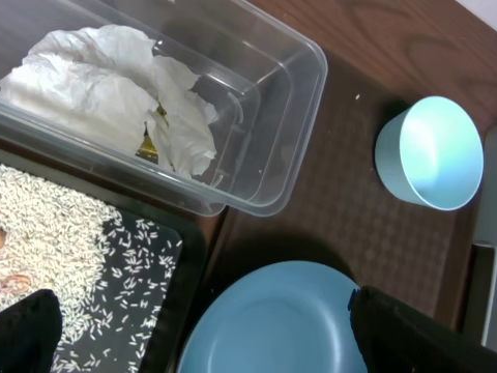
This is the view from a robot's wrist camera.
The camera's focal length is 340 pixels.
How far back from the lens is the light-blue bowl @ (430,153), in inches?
15.4 inches
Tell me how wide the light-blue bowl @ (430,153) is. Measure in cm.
11.5 centimeters
